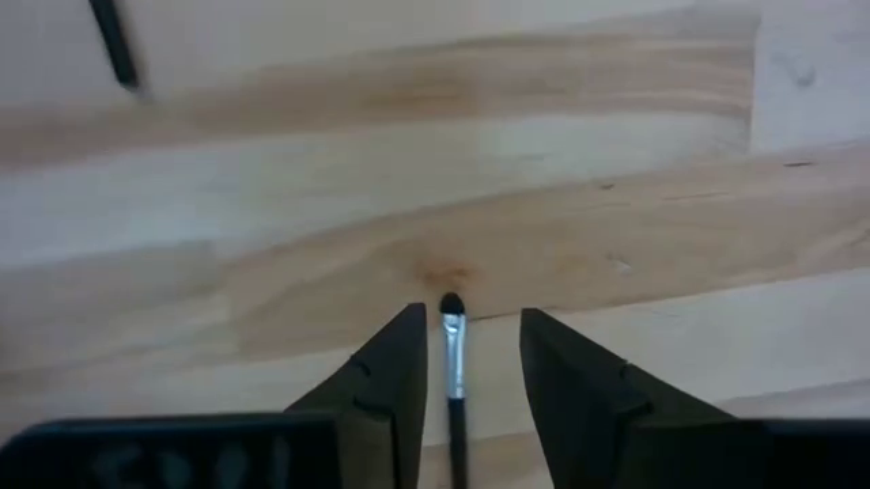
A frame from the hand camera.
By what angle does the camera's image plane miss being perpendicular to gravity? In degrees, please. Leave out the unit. 17
